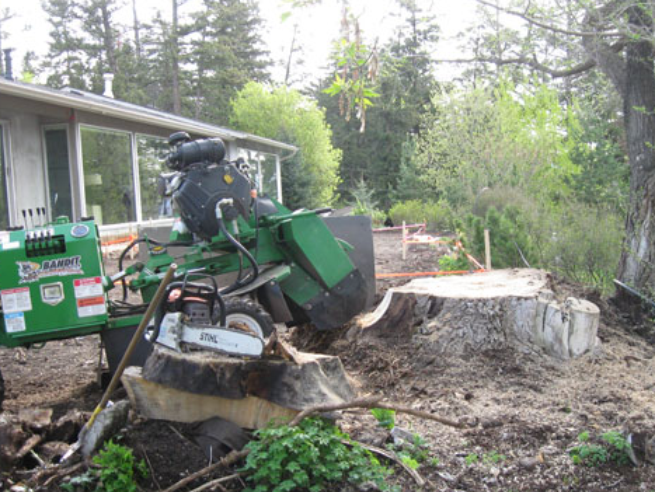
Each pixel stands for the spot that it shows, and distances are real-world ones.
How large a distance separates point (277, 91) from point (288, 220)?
26.7 metres

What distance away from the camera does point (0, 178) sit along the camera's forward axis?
1199 cm

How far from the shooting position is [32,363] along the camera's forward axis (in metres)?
6.38

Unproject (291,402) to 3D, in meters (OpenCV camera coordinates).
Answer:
(-0.19, 0.81, 3.68)

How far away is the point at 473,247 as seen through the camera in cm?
963

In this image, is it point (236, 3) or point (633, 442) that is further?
point (236, 3)

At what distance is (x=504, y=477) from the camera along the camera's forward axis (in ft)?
11.4

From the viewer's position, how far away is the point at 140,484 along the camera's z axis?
3.39 meters

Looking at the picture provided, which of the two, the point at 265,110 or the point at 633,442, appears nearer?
the point at 633,442

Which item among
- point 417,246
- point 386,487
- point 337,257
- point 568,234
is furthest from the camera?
point 417,246

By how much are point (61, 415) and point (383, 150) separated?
3927 centimetres

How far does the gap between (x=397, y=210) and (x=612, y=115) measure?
463 inches

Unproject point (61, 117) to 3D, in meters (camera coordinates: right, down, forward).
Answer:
(-4.77, -2.31, 13.07)

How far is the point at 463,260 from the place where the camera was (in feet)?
33.5

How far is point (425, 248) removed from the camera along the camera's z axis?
1557 cm

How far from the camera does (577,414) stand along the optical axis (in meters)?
4.33

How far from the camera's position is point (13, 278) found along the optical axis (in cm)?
479

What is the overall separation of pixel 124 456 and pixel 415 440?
1.51m

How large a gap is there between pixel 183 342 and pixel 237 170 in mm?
2112

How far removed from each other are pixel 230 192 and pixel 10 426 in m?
2.39

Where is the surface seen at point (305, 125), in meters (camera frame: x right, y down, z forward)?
(-0.95, -5.16, 30.78)

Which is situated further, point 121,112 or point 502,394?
point 121,112

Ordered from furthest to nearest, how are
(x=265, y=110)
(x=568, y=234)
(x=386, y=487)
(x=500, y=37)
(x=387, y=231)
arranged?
(x=265, y=110), (x=387, y=231), (x=568, y=234), (x=500, y=37), (x=386, y=487)
